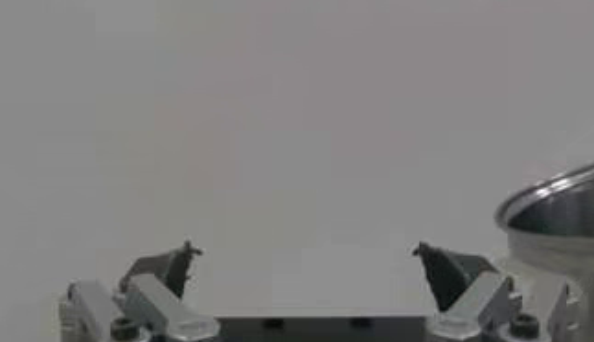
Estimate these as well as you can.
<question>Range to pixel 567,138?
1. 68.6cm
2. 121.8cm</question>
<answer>1</answer>
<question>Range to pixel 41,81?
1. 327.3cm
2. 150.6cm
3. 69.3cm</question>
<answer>3</answer>
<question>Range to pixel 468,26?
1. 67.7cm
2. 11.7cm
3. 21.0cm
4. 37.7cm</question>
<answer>1</answer>
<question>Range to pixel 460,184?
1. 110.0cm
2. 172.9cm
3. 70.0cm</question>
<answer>3</answer>
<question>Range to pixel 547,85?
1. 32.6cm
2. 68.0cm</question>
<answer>2</answer>
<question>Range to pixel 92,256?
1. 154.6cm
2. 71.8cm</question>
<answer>2</answer>
